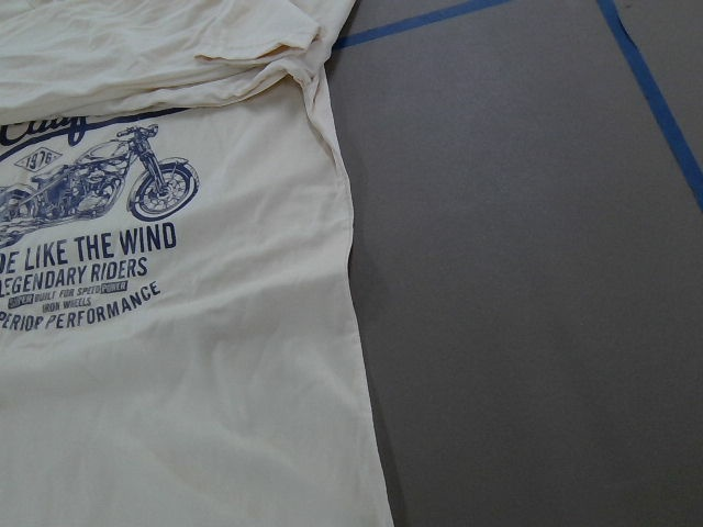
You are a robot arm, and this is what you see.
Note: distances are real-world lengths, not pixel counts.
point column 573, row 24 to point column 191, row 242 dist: 11.5 inches.
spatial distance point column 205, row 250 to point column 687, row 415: 11.0 inches.
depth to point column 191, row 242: 13.0 inches.
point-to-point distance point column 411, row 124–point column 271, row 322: 6.2 inches.
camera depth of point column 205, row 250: 12.9 inches.
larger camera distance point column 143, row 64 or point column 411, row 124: Point column 143, row 64.
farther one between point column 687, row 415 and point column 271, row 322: Point column 271, row 322.
